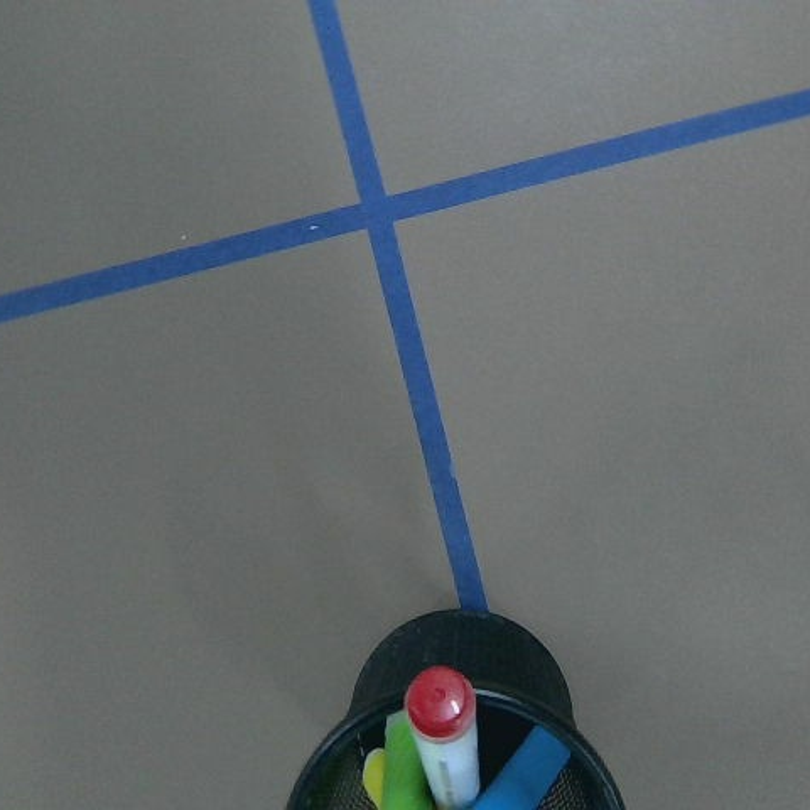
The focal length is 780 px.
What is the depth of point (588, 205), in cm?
29.7
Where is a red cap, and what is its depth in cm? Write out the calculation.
Pixel: (441, 701)
Edges: (415, 679), (467, 730)
Apparent span = sqrt((467 - 415)**2 + (730 - 679)**2) = 73 px
Physical span ~ 1.6 cm
Depth = focal length * physical span / apparent span = 780 * 1.6 / 73 = 17.1 cm
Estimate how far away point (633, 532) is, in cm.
29.4
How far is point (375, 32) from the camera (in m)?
0.300
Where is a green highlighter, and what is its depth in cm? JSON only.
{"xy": [404, 777], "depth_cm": 23.5}
